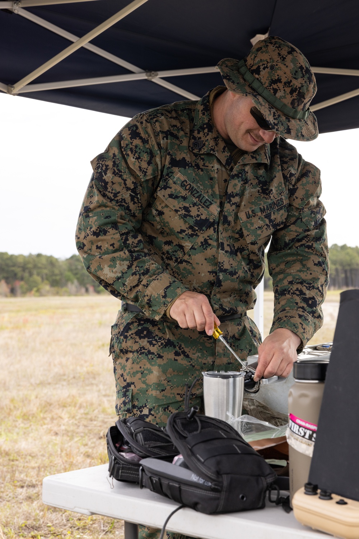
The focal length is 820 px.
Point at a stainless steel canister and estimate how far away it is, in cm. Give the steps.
Location: (223, 393)
Edges: (223, 371), (223, 420)
Apparent span = 420 - 371 = 49 px
Physical span ≈ 10.6 cm
Distance = focal length × physical span / apparent span = 820 × 10.6 / 49 = 177.4 cm
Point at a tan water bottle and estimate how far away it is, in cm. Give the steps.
Location: (303, 418)
Edges: (290, 500), (310, 361)
Apparent span = √((310 - 290)² + (500 - 361)²) = 140 px
Physical span ≈ 24.7 cm
Distance = focal length × physical span / apparent span = 820 × 24.7 / 140 = 144.7 cm
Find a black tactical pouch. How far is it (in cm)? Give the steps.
Location: (209, 467)
Edges: (141, 461), (268, 487)
Apparent span = √((268 - 141)² + (487 - 461)²) = 130 px
Physical span ≈ 23.0 cm
Distance = focal length × physical span / apparent span = 820 × 23.0 / 130 = 145.1 cm
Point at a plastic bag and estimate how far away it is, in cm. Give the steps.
Location: (255, 428)
Edges: (227, 422), (284, 434)
Apparent span = √((284 - 227)² + (434 - 422)²) = 58 px
Physical span ≈ 12.8 cm
Distance = focal length × physical span / apparent span = 820 × 12.8 / 58 = 181.0 cm
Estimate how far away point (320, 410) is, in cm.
140.9
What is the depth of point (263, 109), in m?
2.230
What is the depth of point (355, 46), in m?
2.950
